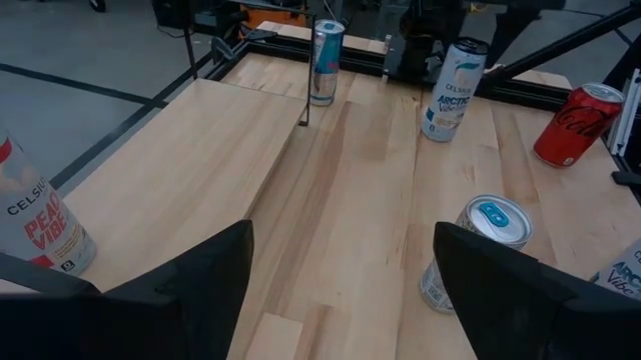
Q1. Check if the surface at [418, 105] is closer to camera than the surface at [599, 327]. True or false?
A1. False

Q2. Estimate the depth separation of the surface at [165, 247] relative to the surface at [156, 283].
A2. Approximately 260 millimeters

Q3. Under 230 millimeters from the camera, the surface at [259, 130]? True or false?
A3. False

Q4. How far is the surface at [511, 188] from me, looking through this camera?
A4. Approximately 487 millimeters

Q5. From where this photo was taken, how far away is the surface at [295, 104]?
A5. Approximately 520 millimeters

Q6. The surface at [511, 188] is how far from the surface at [165, 247]?
A6. Approximately 475 millimeters

Q7. What's the length of the vector from the surface at [418, 105] to the surface at [599, 327]?
A7. Approximately 625 millimeters

